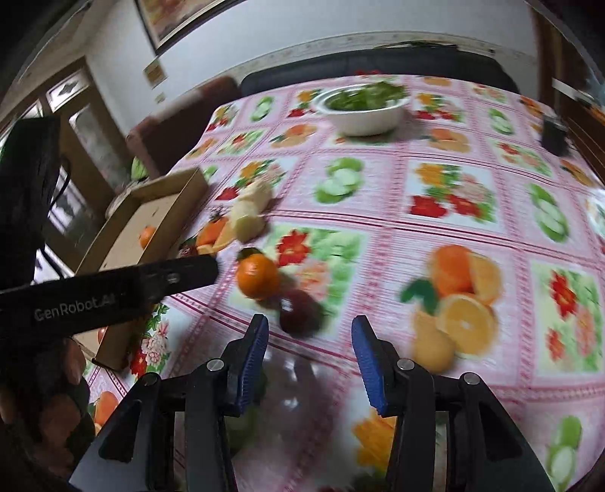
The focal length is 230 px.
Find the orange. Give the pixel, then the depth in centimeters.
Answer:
(258, 276), 15.8 centimeters

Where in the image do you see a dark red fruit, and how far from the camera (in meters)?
(300, 312), 0.144 meters

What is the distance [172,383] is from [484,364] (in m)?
0.166

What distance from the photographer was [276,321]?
16.4cm

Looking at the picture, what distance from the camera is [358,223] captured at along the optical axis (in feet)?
0.660

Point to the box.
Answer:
[162, 212]

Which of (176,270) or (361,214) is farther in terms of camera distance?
(361,214)

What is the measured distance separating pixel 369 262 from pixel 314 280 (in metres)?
0.044

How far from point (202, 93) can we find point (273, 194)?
1583 millimetres

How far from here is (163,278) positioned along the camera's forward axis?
3.95 inches

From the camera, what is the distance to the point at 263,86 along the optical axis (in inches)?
48.84

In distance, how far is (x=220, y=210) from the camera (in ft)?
0.910

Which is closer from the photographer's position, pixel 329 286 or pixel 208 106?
pixel 329 286

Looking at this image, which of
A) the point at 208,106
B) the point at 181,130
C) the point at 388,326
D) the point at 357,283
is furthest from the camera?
the point at 208,106

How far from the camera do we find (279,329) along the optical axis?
15.9 centimetres

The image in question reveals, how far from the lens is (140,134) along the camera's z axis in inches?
35.77

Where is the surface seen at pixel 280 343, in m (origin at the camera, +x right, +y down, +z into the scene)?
(-0.020, 0.057, 0.153)

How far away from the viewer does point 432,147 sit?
0.247 meters

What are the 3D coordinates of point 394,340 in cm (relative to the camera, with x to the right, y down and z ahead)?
(5.4, 5.0, 13.4)

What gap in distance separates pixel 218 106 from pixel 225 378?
1.856m
